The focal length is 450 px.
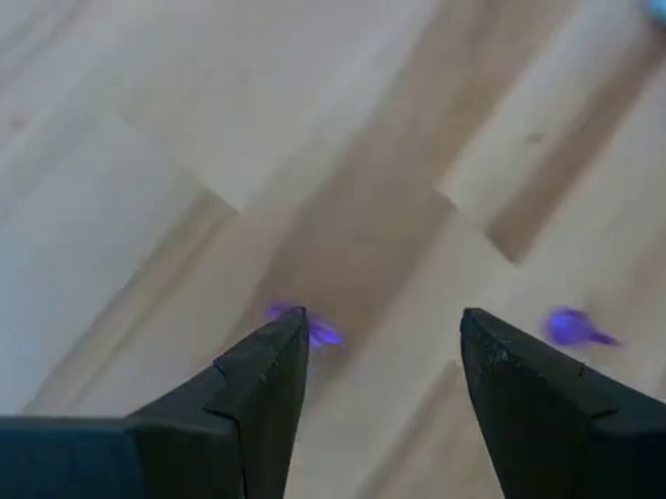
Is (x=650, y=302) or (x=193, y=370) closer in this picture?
(x=193, y=370)

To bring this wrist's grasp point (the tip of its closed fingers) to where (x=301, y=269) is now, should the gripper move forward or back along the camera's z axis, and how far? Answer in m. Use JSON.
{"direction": "forward", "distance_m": 0.028}

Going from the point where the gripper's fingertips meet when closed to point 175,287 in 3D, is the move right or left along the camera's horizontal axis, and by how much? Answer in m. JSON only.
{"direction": "left", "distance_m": 0.058}

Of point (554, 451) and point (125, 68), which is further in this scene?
point (125, 68)

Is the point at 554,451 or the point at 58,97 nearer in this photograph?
the point at 554,451

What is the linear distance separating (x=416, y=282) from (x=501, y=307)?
0.115 feet

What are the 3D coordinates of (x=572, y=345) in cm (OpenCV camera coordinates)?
(9.2, 3.7, 16.8)

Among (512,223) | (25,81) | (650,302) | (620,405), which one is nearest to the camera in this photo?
(620,405)

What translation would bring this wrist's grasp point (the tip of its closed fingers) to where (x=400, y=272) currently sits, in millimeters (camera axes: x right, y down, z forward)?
(8, -13, 37)

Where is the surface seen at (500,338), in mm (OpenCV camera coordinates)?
(32, 17, 84)

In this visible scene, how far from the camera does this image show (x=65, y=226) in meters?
0.12

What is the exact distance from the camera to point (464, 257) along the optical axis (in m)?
0.15

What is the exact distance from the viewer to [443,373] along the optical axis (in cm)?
15.3

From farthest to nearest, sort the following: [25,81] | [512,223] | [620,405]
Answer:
[512,223] → [25,81] → [620,405]

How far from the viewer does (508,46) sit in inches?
5.92

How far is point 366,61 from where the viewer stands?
0.14 meters

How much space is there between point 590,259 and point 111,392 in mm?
169

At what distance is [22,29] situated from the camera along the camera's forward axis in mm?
114

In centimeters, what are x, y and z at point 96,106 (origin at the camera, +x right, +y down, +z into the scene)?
(-6.2, -3.8, 12.0)

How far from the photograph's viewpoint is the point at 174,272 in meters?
0.13

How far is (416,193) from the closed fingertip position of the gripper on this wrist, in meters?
0.06

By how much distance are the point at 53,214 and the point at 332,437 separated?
10.4cm

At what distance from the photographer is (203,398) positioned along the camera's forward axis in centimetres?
6.3

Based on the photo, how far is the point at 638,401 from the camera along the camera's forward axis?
62 mm

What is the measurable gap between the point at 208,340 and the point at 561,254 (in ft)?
0.42

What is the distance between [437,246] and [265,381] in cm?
9.5

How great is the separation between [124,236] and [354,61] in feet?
0.28
